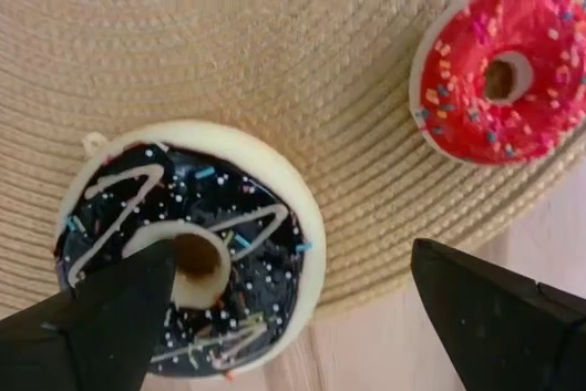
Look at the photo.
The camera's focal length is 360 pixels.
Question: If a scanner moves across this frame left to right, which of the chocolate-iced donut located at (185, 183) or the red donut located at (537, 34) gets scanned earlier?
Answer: The chocolate-iced donut.

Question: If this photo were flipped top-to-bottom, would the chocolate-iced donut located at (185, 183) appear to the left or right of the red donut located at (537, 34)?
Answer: Left.

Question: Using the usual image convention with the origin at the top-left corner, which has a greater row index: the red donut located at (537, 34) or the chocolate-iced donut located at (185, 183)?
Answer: The chocolate-iced donut.

